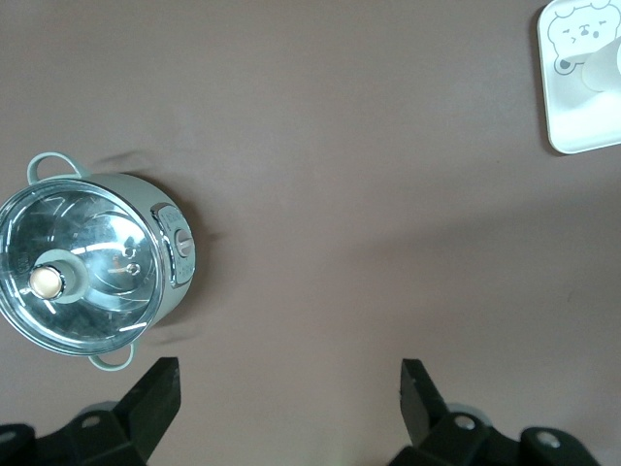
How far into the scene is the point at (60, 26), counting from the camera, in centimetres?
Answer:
57
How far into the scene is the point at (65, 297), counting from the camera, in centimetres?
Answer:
46
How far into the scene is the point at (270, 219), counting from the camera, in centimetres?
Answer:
61
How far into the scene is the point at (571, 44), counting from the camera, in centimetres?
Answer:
55
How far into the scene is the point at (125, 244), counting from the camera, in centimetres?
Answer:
55
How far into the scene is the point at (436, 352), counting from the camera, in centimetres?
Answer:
64
